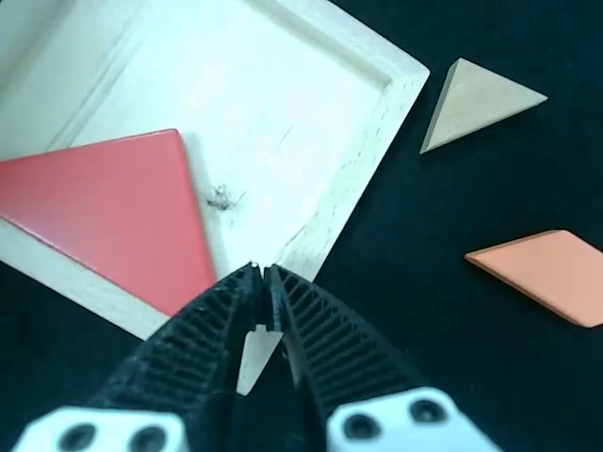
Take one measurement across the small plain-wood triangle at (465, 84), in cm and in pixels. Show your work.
Physical size ≈ 2.5 cm
Endpoints: (456, 61), (484, 126)
Size in the image = √((484 − 456)² + (126 − 61)²) = 71 px
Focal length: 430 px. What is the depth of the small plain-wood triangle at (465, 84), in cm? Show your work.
Distance = focal length × physical size ÷ size in the image = 430 × 2.5 ÷ 71 = 15.1 cm
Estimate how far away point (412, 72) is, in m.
0.151
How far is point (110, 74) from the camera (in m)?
0.144
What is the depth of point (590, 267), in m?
0.151
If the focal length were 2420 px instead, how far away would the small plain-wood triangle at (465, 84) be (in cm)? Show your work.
Distance = focal length × physical size ÷ size in the image = 2420 × 2.5 ÷ 71 = 85.2 cm
